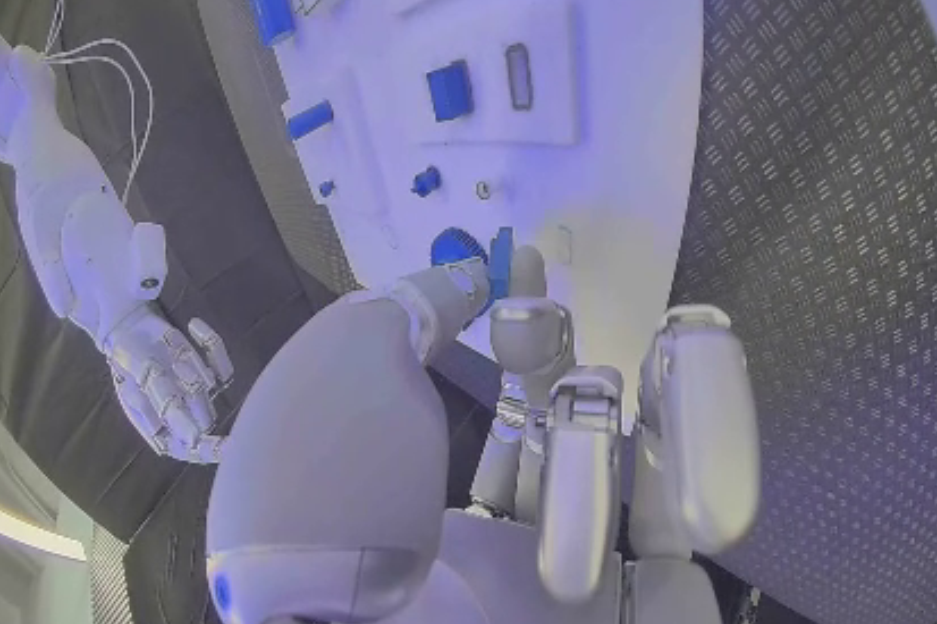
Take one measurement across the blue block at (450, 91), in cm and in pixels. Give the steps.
Real size ≈ 2.2 cm
Opposite edges: (445, 65), (456, 116)
Apparent size = √((456 - 445)² + (116 - 65)²) = 52 px
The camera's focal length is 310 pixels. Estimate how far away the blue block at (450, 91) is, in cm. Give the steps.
Distance = focal length · real size / apparent size = 310 · 2.2 / 52 = 13.1 cm
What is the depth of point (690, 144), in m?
0.093
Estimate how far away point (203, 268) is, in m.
0.996
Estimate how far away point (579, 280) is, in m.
0.166
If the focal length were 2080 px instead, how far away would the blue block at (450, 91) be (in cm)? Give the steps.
Distance = focal length · real size / apparent size = 2080 · 2.2 / 52 = 88.0 cm
